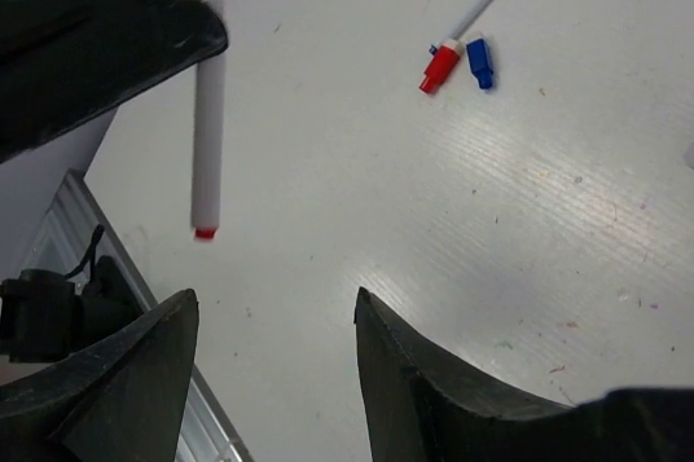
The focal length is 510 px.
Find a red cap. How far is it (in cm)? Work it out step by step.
Position in the image: (451, 51)
Endpoints: (424, 92), (456, 42)
Size in pixels = √((456 − 424)² + (92 − 42)²) = 59 px
True size ≈ 4.1 cm
Distance from the camera = focal length × true size / size in pixels = 510 × 4.1 / 59 = 35.4 cm
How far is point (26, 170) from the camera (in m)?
0.722
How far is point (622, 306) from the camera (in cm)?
27.8
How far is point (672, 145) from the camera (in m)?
0.275
